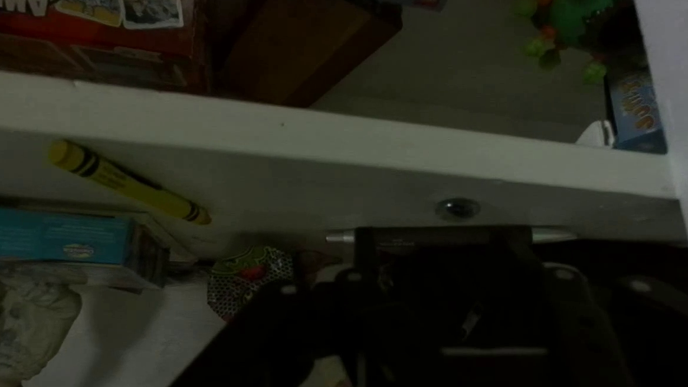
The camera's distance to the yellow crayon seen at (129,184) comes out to 16.7cm.
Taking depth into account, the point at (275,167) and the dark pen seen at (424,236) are 10.4cm apart.
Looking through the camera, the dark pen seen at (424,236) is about 23.4cm away.
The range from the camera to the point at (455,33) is 48.0cm.
